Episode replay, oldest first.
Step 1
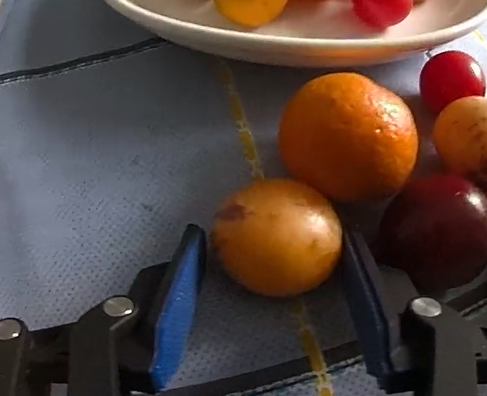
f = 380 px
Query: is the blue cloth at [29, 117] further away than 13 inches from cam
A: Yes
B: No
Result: B
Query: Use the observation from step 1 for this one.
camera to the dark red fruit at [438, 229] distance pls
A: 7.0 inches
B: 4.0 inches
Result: B
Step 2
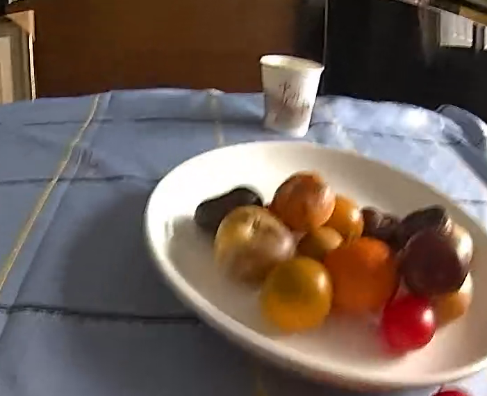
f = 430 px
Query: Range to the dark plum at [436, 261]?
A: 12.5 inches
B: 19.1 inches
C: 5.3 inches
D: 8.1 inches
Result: D
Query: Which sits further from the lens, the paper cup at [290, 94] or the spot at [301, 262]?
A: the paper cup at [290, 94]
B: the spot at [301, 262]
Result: A
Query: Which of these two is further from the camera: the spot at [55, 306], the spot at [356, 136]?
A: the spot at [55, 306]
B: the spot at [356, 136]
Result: B
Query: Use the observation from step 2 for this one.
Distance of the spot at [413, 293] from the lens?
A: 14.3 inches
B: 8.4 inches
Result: B
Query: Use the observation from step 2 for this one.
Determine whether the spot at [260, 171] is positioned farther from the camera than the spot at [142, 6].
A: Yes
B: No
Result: B
